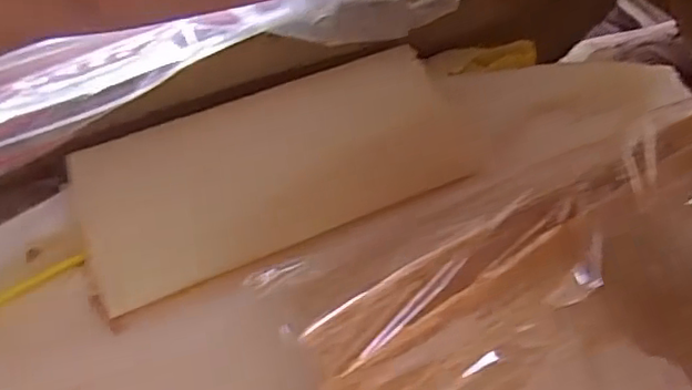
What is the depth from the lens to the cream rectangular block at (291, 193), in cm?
38.4
